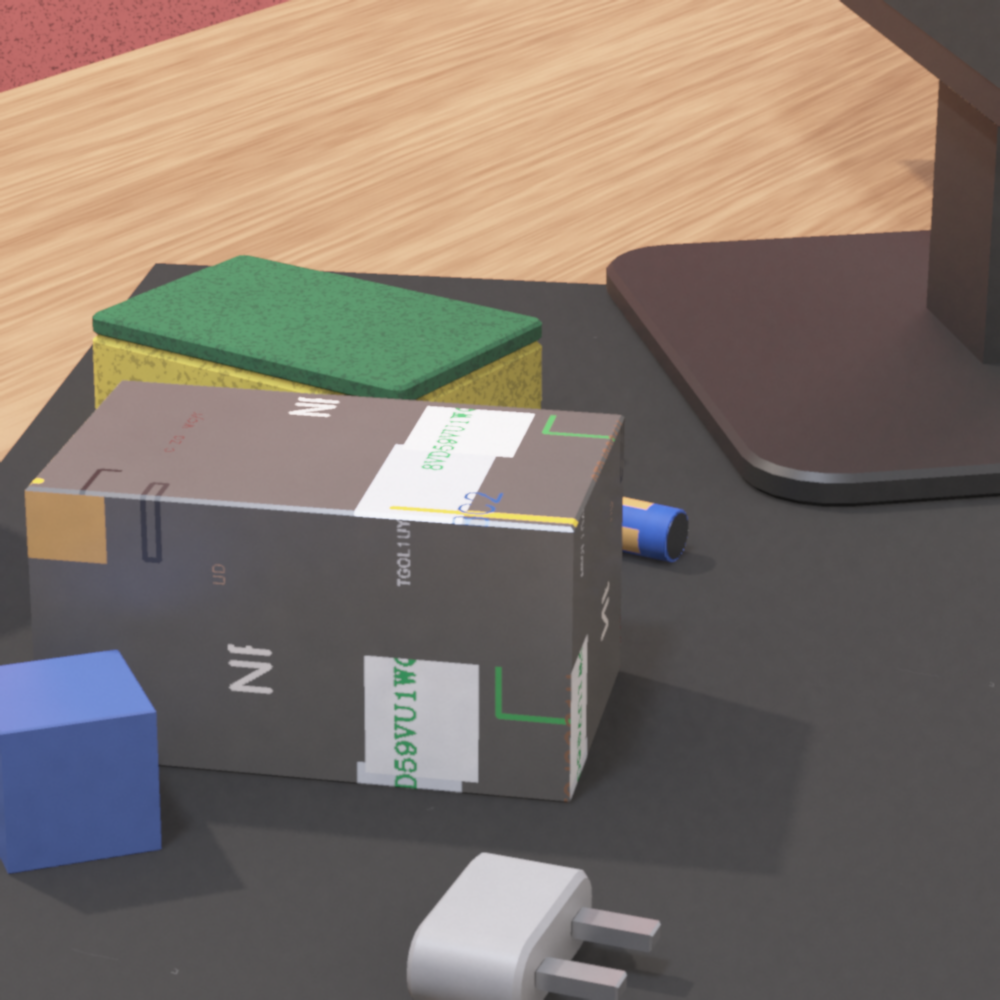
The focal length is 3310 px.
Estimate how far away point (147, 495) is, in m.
0.74
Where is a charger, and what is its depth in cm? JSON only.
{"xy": [519, 936], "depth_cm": 65.5}
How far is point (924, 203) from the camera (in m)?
1.20
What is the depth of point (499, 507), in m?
0.73
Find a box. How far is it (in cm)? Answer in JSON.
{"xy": [342, 581], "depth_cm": 73.8}
